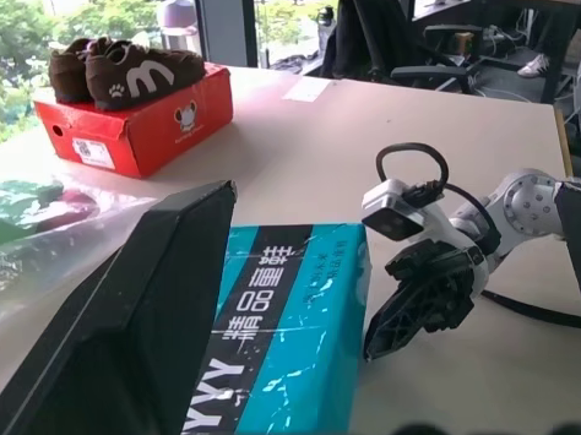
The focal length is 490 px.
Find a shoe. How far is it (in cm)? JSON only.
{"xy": [131, 75], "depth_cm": 52.2}
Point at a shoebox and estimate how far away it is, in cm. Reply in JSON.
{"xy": [131, 142], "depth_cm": 52.8}
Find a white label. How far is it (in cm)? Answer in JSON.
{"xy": [93, 153], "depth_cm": 54.0}
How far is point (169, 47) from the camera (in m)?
0.644
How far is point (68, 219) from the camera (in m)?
0.418
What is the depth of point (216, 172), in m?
0.590
